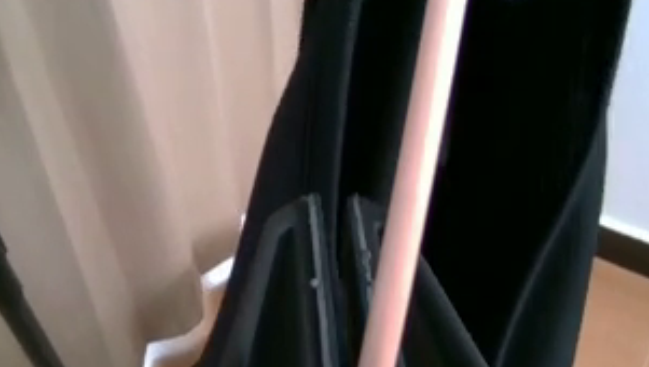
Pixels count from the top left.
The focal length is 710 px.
The additional distance from the camera to the surface at (x=139, y=199), beyond the surface at (x=80, y=16), is 24.7 cm.
The surface at (x=93, y=206) appears at a camera distance of 93.9 cm.
From the viewpoint of this photo, the surface at (x=134, y=156) is 97.3 cm away.
The direct distance between the surface at (x=177, y=311) and the surface at (x=139, y=199) works out to 30.5 cm.
